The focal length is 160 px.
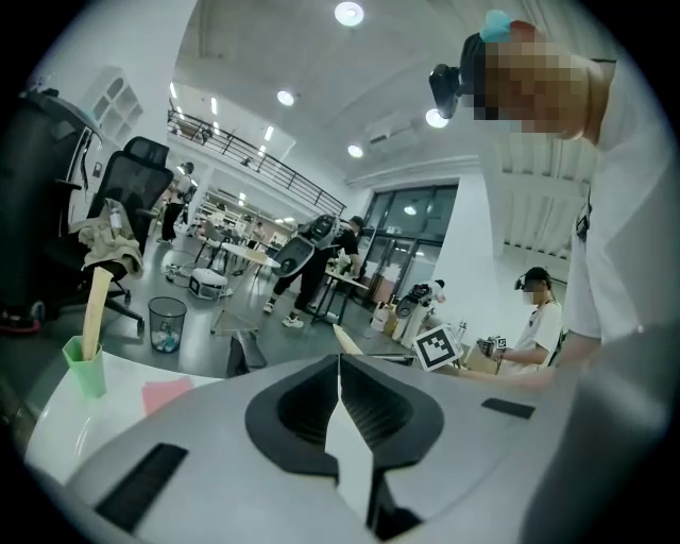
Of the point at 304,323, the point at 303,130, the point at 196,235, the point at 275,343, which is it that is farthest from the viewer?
the point at 303,130

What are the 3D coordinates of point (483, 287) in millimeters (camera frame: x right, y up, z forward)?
(2763, -252, 2449)

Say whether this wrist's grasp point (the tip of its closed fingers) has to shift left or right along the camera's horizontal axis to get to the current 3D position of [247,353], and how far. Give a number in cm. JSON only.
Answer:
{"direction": "left", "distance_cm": 14.0}

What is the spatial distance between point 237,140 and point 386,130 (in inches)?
182.94

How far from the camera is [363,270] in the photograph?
210.01 inches

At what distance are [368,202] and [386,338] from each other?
5.004 m

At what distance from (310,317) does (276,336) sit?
2.995 feet

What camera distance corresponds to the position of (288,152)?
488.1 centimetres

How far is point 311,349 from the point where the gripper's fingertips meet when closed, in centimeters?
157.5

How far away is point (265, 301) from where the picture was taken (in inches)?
83.76

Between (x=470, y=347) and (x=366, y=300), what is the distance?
122.72 inches

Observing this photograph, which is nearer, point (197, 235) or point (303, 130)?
point (197, 235)

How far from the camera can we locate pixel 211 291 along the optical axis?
143.3 centimetres

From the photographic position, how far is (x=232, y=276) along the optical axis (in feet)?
7.938

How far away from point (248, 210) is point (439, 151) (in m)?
6.248

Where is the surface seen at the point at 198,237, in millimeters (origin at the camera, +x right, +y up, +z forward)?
(-4067, 1064, 3699)

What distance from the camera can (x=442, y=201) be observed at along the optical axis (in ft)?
12.409

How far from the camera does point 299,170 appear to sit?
5.261 metres

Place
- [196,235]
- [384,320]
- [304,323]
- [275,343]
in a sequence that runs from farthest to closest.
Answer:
[196,235] > [384,320] > [304,323] > [275,343]

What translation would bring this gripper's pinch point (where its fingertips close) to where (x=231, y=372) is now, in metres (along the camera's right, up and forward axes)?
(-0.202, -0.123, 0.120)

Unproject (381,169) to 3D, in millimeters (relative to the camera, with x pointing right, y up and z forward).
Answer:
(1488, 3652, 4906)

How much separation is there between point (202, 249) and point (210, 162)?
11.885ft

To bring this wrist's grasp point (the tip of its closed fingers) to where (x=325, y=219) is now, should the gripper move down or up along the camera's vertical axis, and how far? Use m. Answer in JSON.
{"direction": "up", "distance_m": 0.625}

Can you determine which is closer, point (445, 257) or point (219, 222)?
point (445, 257)

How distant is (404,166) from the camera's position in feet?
13.726

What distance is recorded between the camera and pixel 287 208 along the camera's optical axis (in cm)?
544.4
